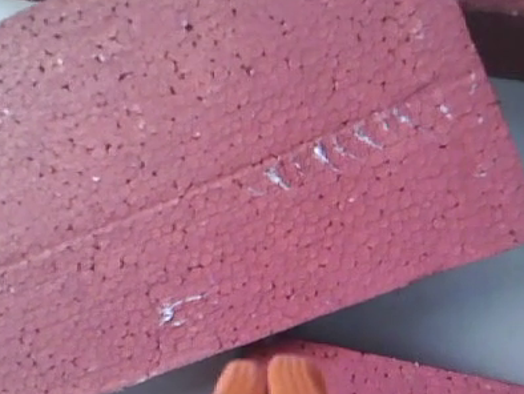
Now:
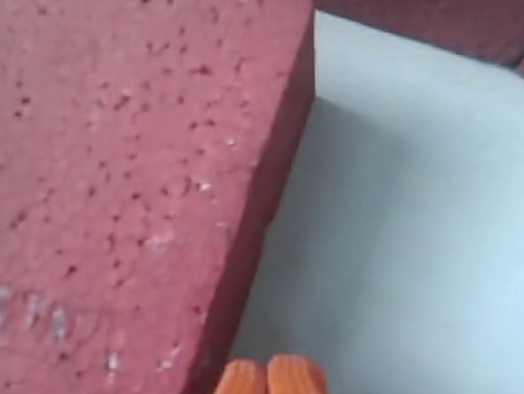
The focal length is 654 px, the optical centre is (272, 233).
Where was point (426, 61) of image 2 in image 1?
hidden
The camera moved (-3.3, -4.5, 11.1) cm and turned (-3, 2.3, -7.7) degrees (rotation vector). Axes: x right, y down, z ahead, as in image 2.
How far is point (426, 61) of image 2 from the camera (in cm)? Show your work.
In image 1: hidden, so can't triangulate
Depth by eye ≈ 16.3 cm
